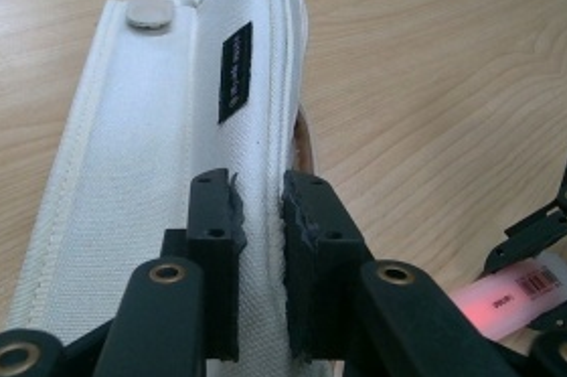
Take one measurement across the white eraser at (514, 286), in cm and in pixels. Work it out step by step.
Physical size ~ 2.4 cm
Endpoints: (506, 268), (531, 319)
Apparent size = sqrt((531 - 506)**2 + (319 - 268)**2) = 57 px
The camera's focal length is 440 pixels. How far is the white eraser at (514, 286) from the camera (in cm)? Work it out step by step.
Distance = focal length * physical size / apparent size = 440 * 2.4 / 57 = 18.5 cm
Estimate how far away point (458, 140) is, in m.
0.268
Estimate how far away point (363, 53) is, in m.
0.302
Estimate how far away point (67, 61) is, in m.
0.242
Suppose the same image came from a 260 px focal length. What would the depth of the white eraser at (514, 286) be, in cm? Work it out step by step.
Distance = focal length * physical size / apparent size = 260 * 2.4 / 57 = 10.9 cm
